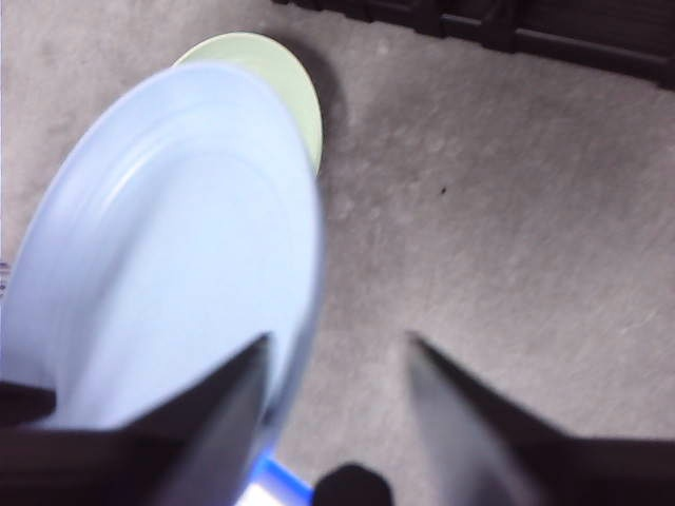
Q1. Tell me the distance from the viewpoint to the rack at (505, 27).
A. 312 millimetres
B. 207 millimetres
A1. A.

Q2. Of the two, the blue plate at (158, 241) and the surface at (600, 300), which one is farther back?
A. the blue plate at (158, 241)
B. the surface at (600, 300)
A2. B.

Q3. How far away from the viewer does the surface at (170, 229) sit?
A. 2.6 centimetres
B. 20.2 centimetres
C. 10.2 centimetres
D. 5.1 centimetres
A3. B.

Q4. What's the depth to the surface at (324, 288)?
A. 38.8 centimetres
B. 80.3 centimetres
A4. A.

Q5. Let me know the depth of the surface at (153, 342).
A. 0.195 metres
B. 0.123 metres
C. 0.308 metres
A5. A.

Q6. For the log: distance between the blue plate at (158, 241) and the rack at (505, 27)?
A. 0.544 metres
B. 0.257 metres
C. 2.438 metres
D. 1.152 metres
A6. B.

